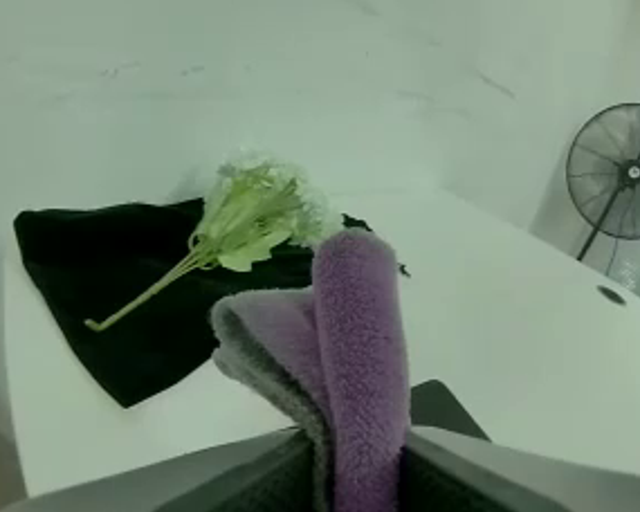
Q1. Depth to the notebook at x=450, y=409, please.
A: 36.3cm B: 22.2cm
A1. B

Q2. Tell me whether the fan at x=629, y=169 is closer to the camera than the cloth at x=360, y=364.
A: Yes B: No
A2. B

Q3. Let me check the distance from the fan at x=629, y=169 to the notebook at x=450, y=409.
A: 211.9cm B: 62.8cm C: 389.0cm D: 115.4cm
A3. A

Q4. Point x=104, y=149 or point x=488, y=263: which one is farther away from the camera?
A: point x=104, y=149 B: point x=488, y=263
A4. B

